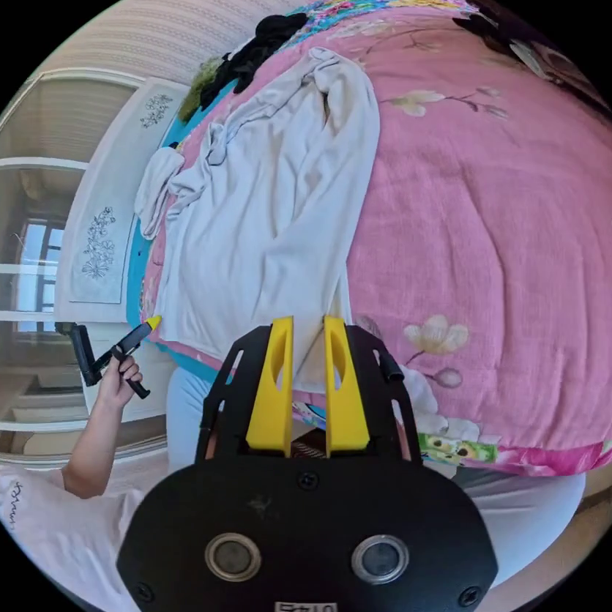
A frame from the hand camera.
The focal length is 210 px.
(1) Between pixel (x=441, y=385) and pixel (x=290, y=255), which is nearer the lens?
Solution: pixel (x=441, y=385)
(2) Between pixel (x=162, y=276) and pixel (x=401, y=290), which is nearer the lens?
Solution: pixel (x=401, y=290)
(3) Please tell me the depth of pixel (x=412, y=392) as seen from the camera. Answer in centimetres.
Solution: approx. 13.8 cm
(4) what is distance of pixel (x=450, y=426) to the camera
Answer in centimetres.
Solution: approx. 12.1 cm
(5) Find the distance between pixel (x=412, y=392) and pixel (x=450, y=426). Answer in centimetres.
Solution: approx. 4.6 cm
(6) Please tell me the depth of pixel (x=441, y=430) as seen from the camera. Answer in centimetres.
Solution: approx. 12.7 cm
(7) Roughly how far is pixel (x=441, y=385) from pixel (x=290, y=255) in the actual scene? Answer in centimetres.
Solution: approx. 18.3 cm
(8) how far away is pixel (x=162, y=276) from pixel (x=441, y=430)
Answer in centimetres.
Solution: approx. 62.8 cm
